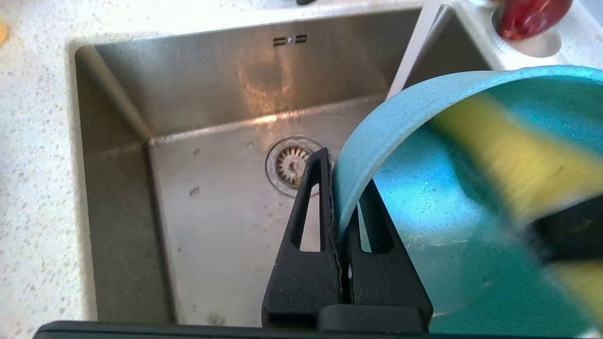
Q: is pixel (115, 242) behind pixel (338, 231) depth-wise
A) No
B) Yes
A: B) Yes
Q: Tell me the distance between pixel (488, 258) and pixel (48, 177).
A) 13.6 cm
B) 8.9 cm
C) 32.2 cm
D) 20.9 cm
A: C) 32.2 cm
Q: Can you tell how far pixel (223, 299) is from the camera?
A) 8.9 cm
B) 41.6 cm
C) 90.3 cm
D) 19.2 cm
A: B) 41.6 cm
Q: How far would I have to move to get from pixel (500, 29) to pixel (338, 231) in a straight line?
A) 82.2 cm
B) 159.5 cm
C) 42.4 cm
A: C) 42.4 cm
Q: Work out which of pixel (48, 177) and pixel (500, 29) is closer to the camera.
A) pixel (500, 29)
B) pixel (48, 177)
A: B) pixel (48, 177)
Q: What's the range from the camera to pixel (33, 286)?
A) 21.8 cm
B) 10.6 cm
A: A) 21.8 cm
